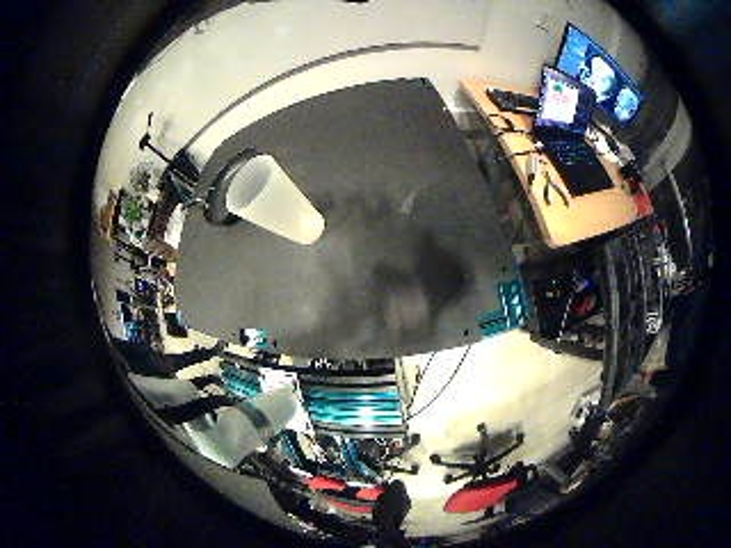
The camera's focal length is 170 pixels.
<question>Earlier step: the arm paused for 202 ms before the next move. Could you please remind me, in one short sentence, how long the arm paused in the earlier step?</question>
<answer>The arm paused for 202 ms.</answer>
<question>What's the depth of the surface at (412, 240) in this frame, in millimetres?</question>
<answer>319 mm</answer>
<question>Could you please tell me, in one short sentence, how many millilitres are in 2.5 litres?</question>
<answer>There are 2500 millilitres in 2.5 litres.</answer>
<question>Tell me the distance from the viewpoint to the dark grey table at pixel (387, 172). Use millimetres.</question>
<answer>385 mm</answer>
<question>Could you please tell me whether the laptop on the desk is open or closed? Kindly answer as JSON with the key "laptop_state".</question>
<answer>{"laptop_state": "open"}</answer>
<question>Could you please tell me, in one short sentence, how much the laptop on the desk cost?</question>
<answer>I'm sorry, but I can't tell the laptop's price from the photo.</answer>
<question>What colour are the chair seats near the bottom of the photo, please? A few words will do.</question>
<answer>Red</answer>
